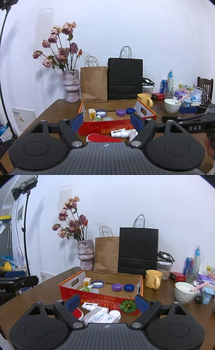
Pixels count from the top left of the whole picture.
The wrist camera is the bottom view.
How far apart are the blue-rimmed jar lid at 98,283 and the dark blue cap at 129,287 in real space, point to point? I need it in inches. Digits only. 6.9
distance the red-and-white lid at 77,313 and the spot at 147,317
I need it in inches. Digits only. 10.9
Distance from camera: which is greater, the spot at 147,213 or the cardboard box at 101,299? spot at 147,213
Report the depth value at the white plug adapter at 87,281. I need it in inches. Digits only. 20.0
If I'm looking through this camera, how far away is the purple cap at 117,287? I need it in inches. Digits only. 19.1
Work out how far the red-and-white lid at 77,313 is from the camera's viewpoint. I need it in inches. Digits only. 11.4
